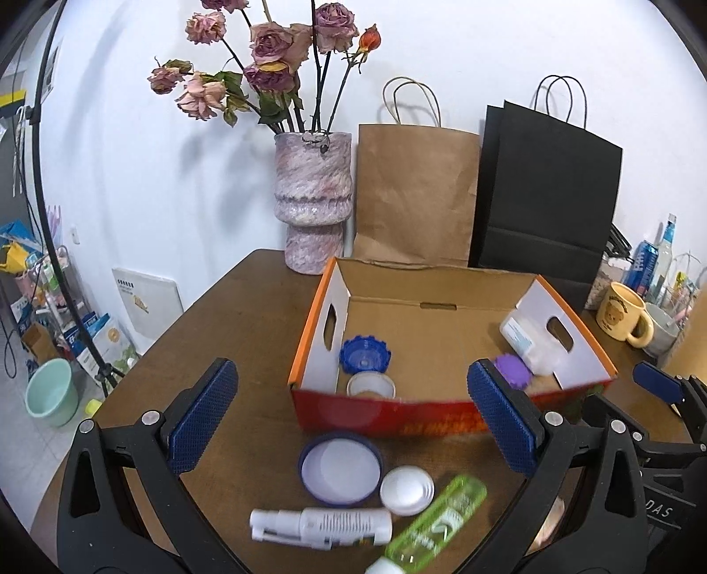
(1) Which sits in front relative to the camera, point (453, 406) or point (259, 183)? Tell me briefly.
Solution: Point (453, 406), I think.
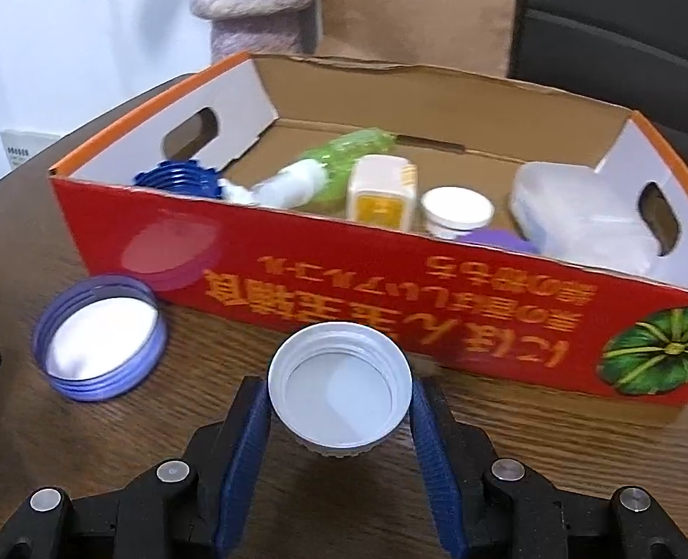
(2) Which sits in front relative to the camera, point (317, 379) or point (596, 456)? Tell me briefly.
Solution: Point (317, 379), I think.
